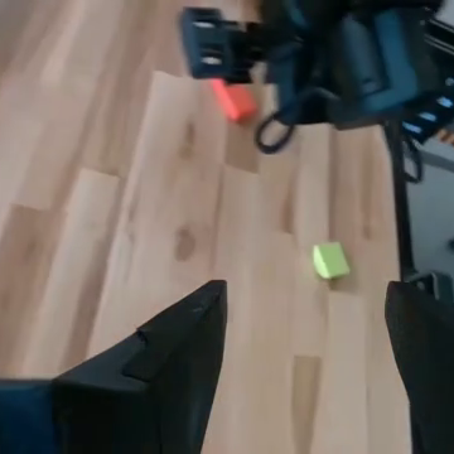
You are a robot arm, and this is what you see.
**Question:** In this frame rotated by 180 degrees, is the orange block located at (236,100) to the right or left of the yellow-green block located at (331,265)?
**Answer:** right

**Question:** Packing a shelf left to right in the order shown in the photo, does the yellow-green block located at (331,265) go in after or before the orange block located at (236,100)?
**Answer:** after

